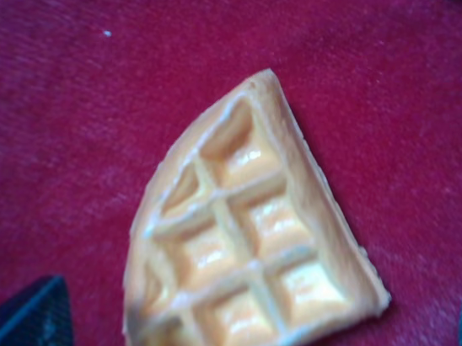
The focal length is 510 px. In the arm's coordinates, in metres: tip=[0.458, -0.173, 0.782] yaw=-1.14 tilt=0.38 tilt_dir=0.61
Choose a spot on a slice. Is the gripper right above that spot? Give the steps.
Slice: pixel (242, 237)
Spot straight below the gripper: (268, 281)
Error right in the image ≈ -0.008 m
Error up in the image ≈ 0.012 m
Image right, in the arm's axes = (cos(yaw), sin(yaw)) = (cos(-1.14), sin(-1.14)) = (0.418, -0.909)
Image up, in the arm's axes = (-sin(yaw), cos(yaw)) = (0.909, 0.418)
Move = error right × image right + error up × image up = -0.008 × (0.418, -0.909) + 0.012 × (0.909, 0.418) = (0.008, 0.012) m
Target = tip + move = (0.458, -0.173) + (0.008, 0.012) = (0.466, -0.161) m
Distance to move = √(0.008² + 0.012²) = 0.014 m
Lined up (within 0.02 m)? 0.014 < 0.02, so yes
